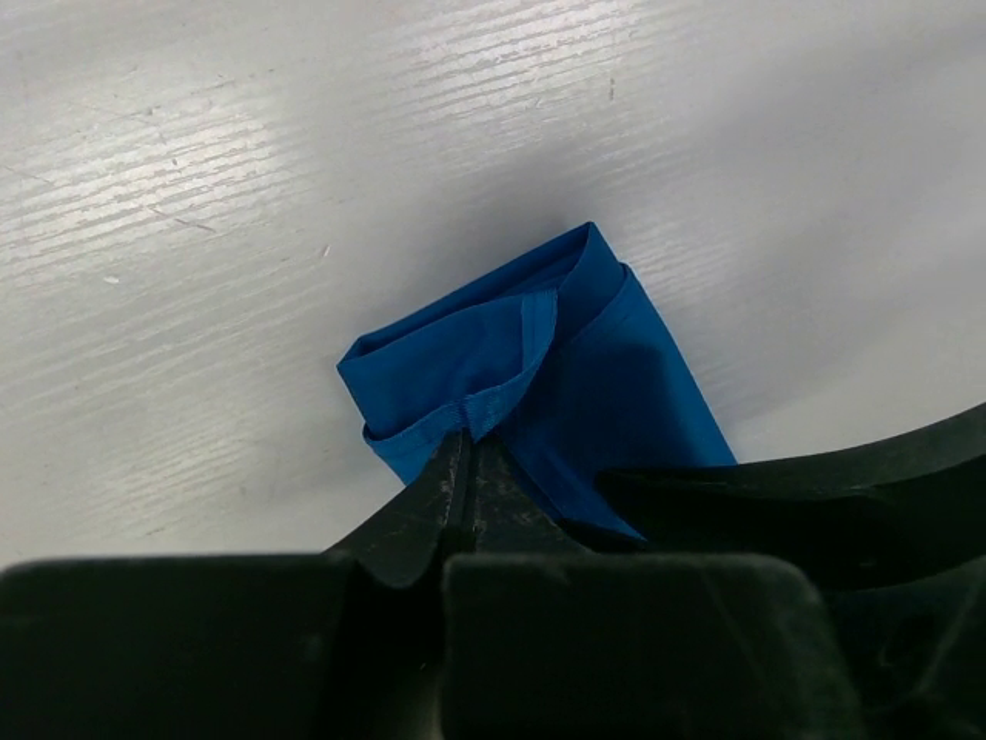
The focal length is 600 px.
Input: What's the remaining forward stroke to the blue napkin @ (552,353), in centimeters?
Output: Approx. 2.4 centimeters.
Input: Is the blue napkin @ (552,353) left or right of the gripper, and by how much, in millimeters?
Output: Something like 20 millimeters right.
